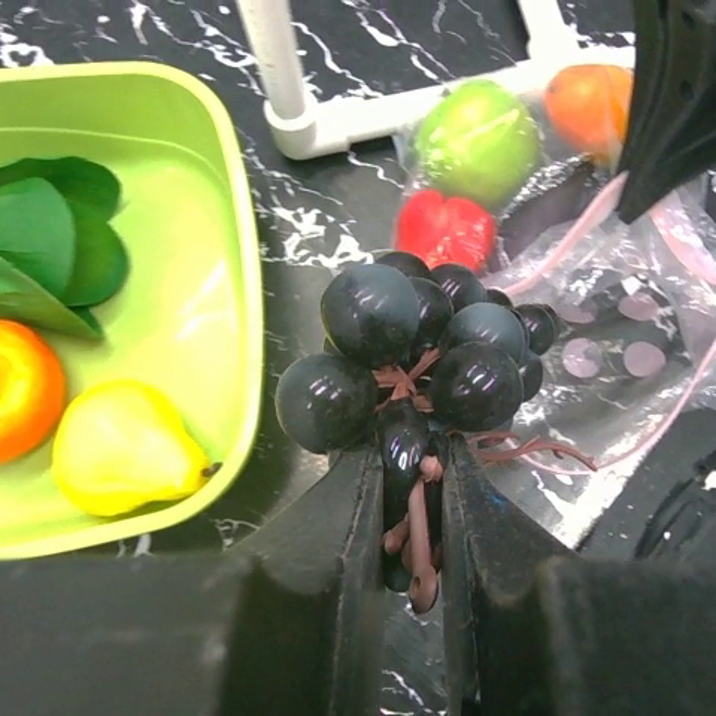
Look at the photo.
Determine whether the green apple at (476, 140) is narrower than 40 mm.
no

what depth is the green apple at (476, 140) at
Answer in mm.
It's 381 mm away.

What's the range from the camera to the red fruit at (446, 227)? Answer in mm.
Approximately 377 mm.

